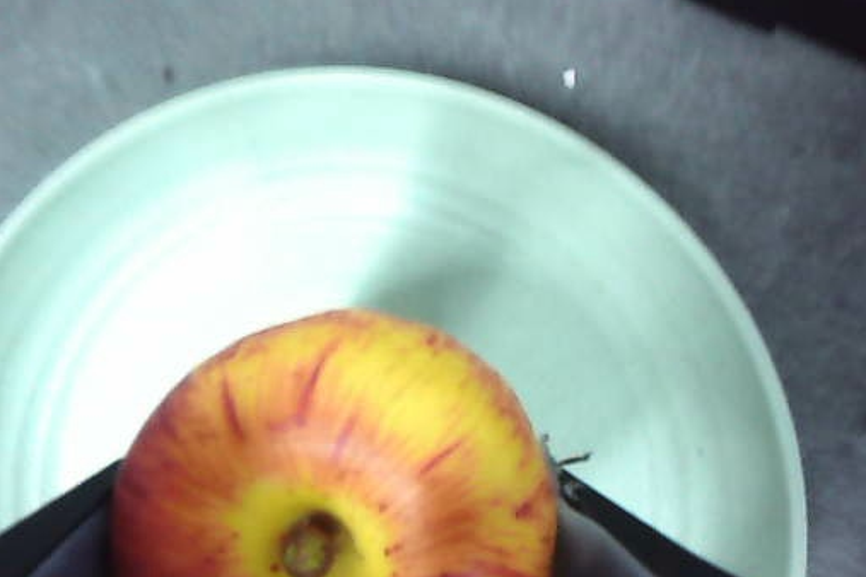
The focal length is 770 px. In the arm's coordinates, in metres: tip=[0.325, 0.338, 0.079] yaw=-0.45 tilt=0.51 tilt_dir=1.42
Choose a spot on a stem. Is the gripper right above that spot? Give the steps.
Stem: pixel (310, 550)
Where the gripper would land: (337, 480)
Offset right in the picture ≈ 0.001 m
Offset up in the picture ≈ -0.007 m
Picture right, in the arm's axes = (cos(yaw), sin(yaw)) = (cos(-0.45), sin(-0.45)) = (0.900, -0.435)
Picture up, in the arm's axes = (-sin(yaw), cos(yaw)) = (0.435, 0.900)
Move = offset right * picture right + offset up * picture up = 0.001 * (0.900, -0.435) + (-0.007) * (0.435, 0.900) = (-0.002, -0.007) m
Target = tip + move = (0.325, 0.338) + (-0.002, -0.007) = (0.323, 0.331) m
Length of the move = sqrt((-0.002)^2 + (-0.007)^2) = 0.007 m
Lined up (within 0.02 m)? 0.007 < 0.02, so yes
